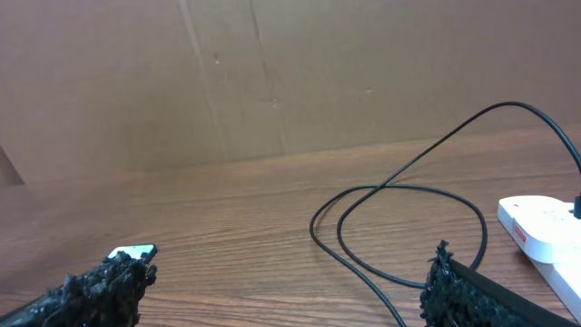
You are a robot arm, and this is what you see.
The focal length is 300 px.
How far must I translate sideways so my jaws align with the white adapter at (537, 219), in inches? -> 9.0 inches right.
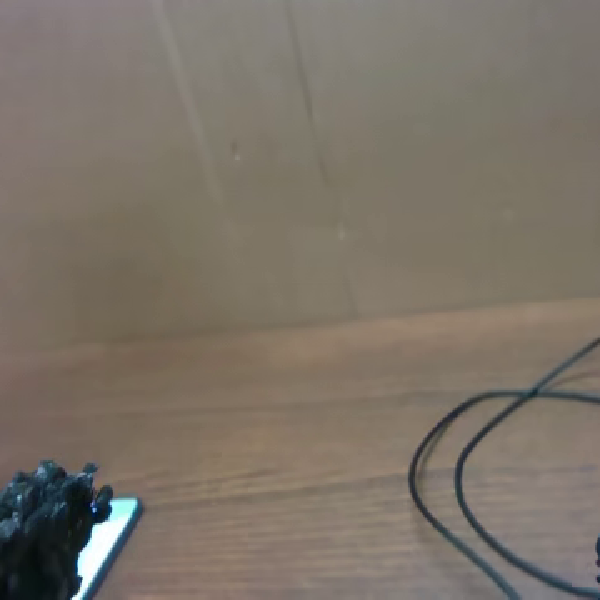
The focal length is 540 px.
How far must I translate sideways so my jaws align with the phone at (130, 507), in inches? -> 7.6 inches left.
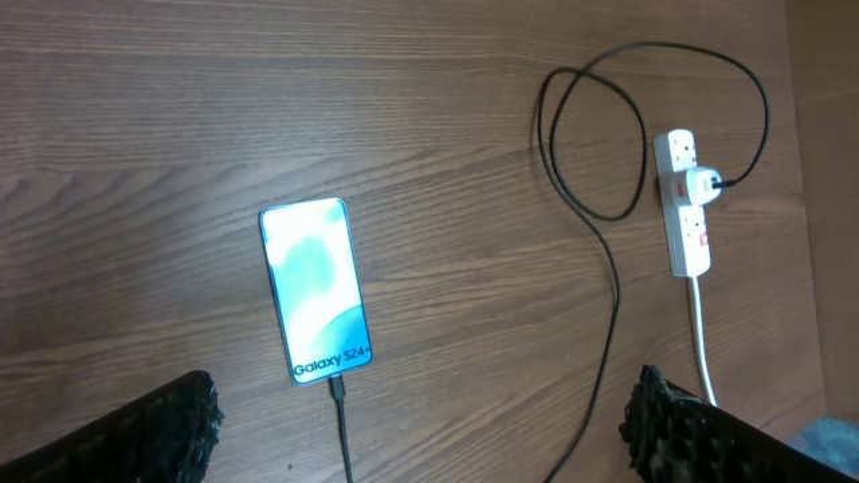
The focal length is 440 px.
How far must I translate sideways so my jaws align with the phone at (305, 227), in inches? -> 4.4 inches left.
